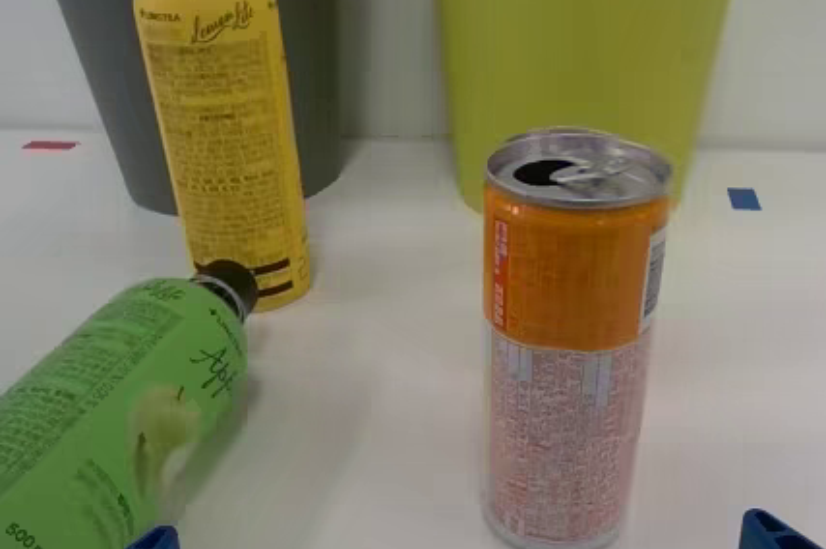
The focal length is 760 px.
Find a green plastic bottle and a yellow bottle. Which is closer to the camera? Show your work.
Green plastic bottle: at (88, 449), depth ≈ 22.8 cm
Yellow bottle: at (211, 37), depth ≈ 32.6 cm
Comparison: 22.8 < 32.6
Closer: green plastic bottle
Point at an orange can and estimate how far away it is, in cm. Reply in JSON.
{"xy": [571, 248], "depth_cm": 19.4}
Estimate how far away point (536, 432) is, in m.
0.231
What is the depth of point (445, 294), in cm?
41.9
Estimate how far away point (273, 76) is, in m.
0.352
